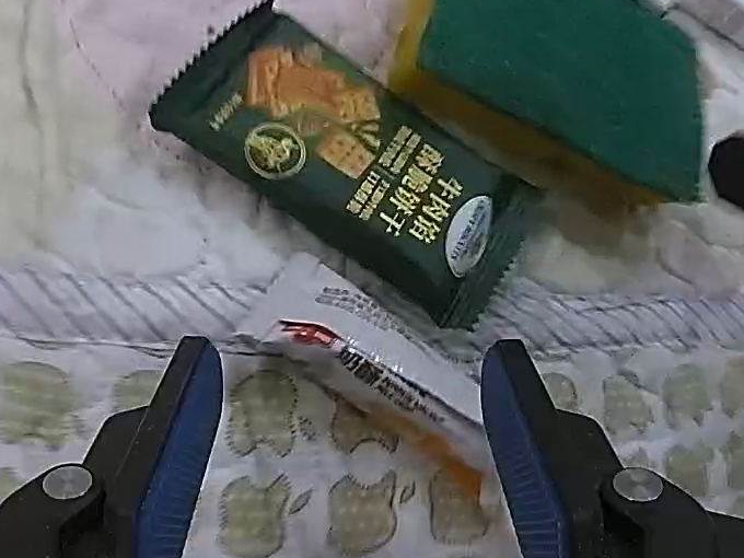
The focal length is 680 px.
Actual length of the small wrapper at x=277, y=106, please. 94 mm
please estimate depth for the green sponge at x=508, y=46 178 mm
